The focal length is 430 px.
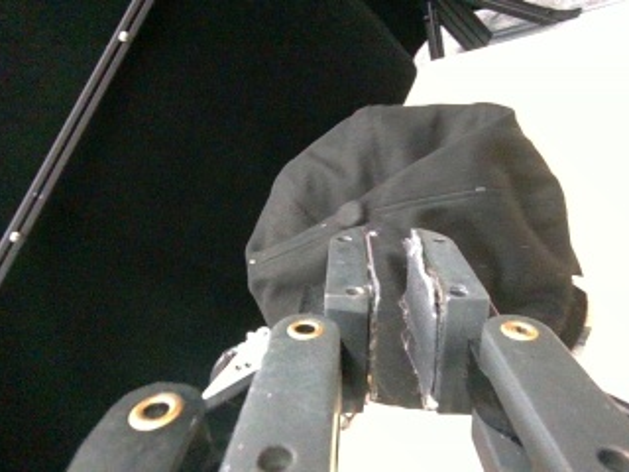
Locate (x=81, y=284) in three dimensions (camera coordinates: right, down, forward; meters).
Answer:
(-0.584, 0.121, 1.123)

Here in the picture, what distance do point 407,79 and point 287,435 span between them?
1.439m

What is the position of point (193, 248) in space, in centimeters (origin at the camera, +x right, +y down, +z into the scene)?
(-33.1, 3.5, 121.1)

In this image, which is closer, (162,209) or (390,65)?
(162,209)

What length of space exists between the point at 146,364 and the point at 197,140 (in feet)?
2.104

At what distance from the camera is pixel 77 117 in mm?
1019

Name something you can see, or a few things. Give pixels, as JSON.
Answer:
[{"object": "cap", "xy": [445, 185]}]

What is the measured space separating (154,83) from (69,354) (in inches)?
28.69

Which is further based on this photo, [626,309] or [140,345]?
[140,345]

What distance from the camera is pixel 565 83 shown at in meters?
0.453

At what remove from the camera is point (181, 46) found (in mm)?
1088

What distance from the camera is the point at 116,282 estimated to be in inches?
45.57

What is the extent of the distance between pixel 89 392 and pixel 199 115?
803 millimetres

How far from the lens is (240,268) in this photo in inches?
50.33

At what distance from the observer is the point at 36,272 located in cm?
107.8

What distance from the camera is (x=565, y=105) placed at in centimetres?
44.2

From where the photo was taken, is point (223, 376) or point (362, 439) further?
point (362, 439)

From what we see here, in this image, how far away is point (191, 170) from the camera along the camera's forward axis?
116.3 centimetres
